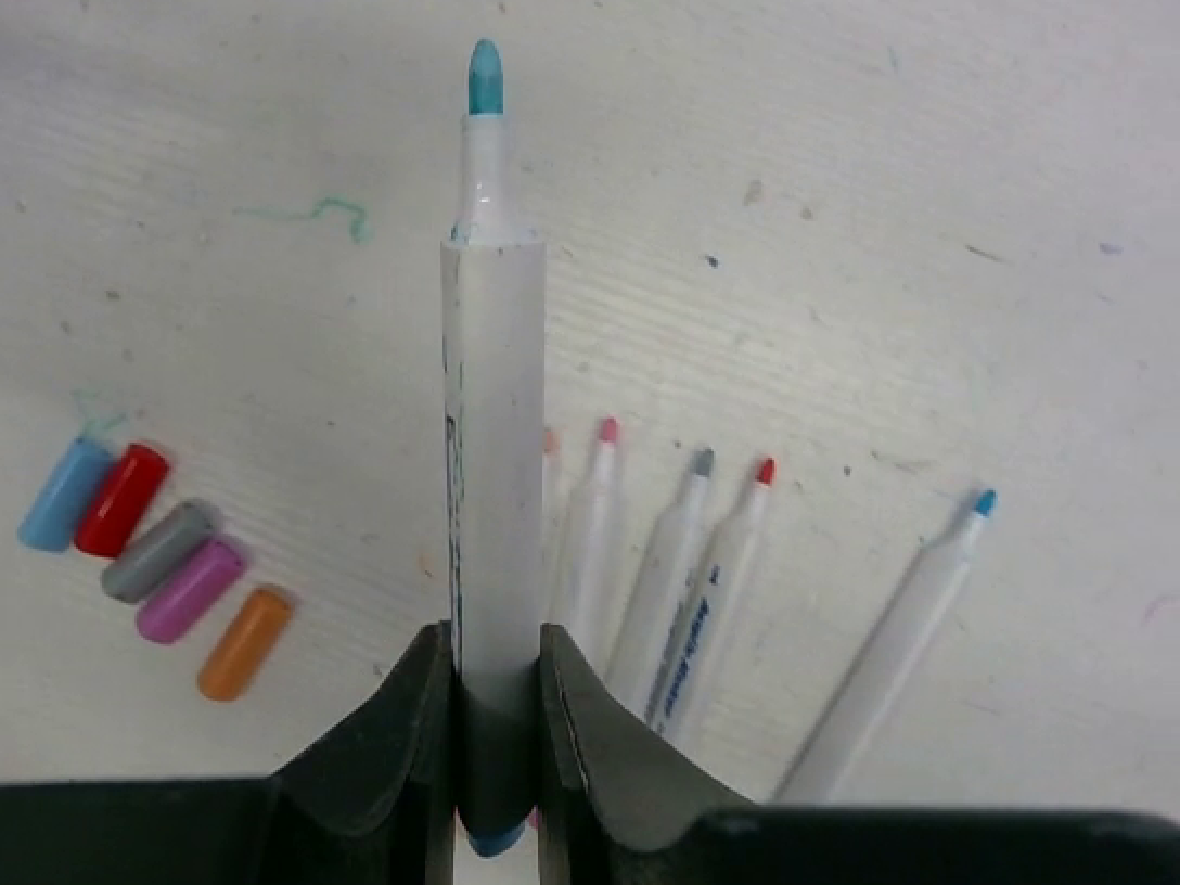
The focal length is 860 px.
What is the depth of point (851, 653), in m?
0.232
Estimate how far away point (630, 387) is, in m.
0.226
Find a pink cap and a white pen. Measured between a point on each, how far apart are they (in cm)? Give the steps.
Pink cap: at (174, 608), depth: about 22.3 cm
White pen: at (935, 578), depth: about 22.7 cm
Difference in the image plane: about 20.2 cm
Depth difference = 22.7 - 22.3 = 0.4 cm
Total distance = sqrt(difference in the image plane^2 + depth difference^2) = sqrt(20.2^2 + 0.4^2) = 20.2 cm
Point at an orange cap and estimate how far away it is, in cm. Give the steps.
Location: (233, 664)
Edge pixels: (209, 698), (279, 593)
Size in the image = sqrt((279 - 209)^2 + (698 - 593)^2) = 126 px
True size: about 3.3 cm
Depth = focal length * true size / size in the image = 860 * 3.3 / 126 = 22.5 cm
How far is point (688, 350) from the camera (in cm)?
22.5
